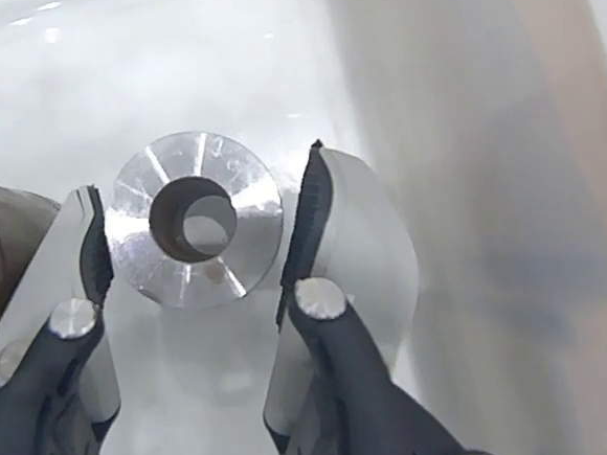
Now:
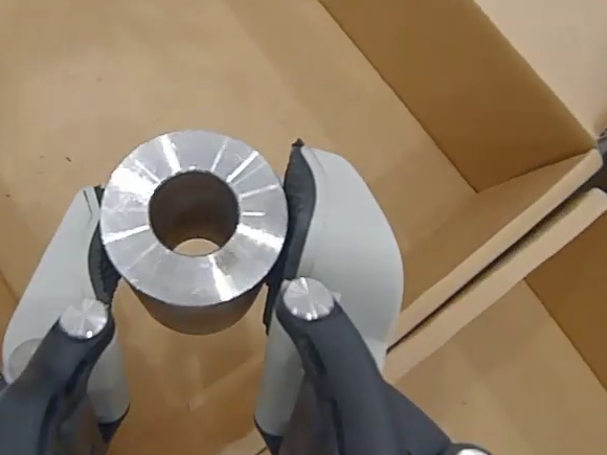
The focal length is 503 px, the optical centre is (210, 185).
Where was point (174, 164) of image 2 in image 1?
moved
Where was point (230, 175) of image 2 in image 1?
moved
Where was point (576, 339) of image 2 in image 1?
out of view
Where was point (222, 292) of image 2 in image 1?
moved
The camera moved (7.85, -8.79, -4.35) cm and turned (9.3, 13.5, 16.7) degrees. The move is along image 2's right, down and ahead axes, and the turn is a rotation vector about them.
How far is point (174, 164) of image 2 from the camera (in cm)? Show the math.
Match in image 1: it moved, so can't triangulate
Depth ≈ 10.8 cm
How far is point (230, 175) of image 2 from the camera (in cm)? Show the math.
Match in image 1: it moved, so can't triangulate
Depth ≈ 10.8 cm
